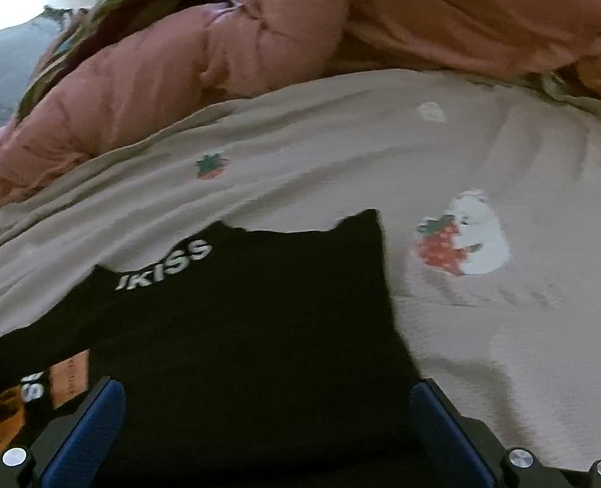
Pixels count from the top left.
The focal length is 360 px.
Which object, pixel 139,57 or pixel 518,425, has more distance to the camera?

Pixel 139,57

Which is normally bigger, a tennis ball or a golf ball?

A tennis ball

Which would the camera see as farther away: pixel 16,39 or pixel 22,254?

Pixel 16,39

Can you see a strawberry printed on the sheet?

Yes, you can.

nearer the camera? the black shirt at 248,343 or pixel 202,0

The black shirt at 248,343

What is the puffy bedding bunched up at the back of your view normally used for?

It is normally used to keep someone warm in bed.

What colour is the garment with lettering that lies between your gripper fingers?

Black

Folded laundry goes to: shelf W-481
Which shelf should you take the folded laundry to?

The folded laundry should go to shelf W-481.

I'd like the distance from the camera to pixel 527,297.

207 mm

